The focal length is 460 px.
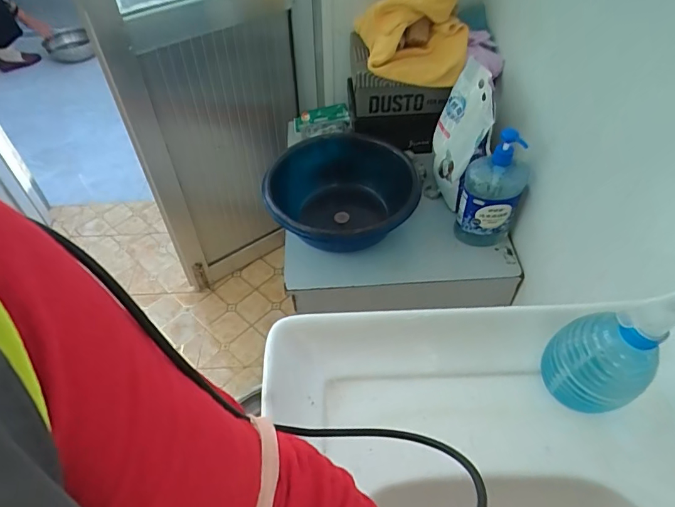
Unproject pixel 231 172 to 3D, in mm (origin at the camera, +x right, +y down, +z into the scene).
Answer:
(-316, -243, 1367)

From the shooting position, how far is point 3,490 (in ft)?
0.365

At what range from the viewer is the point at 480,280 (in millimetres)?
960

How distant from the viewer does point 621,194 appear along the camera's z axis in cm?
66.6

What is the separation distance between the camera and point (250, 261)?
1.689m

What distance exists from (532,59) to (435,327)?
2.450 feet

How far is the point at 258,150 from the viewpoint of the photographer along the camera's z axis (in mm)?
1364

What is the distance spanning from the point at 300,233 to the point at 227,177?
0.565m

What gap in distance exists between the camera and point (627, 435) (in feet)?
1.412

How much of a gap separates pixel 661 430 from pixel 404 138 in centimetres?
94.6

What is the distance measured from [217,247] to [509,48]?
41.87 inches

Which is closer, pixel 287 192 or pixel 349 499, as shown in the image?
pixel 349 499

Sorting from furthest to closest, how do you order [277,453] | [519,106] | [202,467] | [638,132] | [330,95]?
[330,95] → [519,106] → [638,132] → [277,453] → [202,467]

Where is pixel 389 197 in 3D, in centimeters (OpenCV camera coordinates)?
(12.6, -13.6, 110.9)

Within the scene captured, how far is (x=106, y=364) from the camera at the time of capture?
163 mm

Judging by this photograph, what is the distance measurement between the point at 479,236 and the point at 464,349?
0.588m

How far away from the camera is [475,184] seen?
0.948 m

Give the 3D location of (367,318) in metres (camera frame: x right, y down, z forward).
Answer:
(0.033, 0.071, 0.499)

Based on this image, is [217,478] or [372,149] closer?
[217,478]

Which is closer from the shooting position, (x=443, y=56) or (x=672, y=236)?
(x=672, y=236)

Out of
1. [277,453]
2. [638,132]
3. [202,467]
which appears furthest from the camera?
[638,132]

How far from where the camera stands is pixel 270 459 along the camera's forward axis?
236mm

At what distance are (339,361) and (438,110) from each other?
2.916 feet
